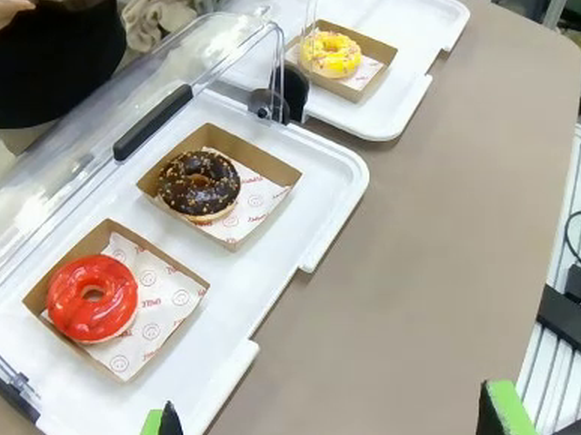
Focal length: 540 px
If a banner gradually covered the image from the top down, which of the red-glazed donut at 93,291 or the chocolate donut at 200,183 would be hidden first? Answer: the chocolate donut
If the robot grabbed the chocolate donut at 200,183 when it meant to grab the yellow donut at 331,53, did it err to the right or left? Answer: left
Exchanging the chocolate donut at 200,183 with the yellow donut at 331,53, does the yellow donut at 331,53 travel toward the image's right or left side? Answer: left
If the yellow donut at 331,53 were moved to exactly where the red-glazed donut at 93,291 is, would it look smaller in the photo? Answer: no
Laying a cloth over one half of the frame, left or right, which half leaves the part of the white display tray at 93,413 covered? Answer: left
